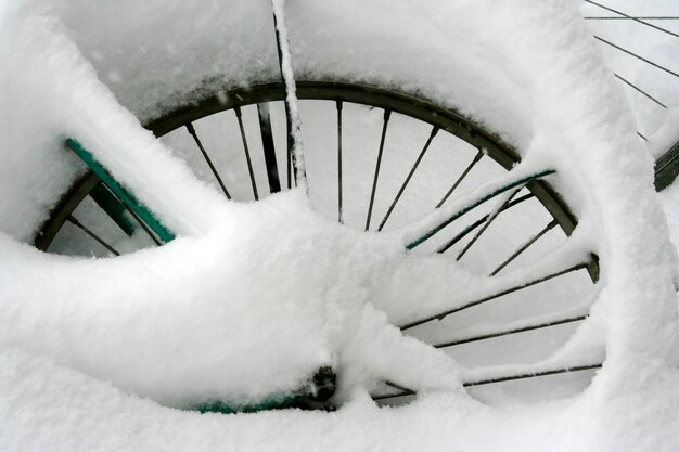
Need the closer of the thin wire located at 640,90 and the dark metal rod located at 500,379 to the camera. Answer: The dark metal rod.
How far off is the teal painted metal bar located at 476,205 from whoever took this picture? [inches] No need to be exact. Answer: Approx. 29in.
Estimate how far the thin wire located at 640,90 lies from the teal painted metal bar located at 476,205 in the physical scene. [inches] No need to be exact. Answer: Approx. 15in.
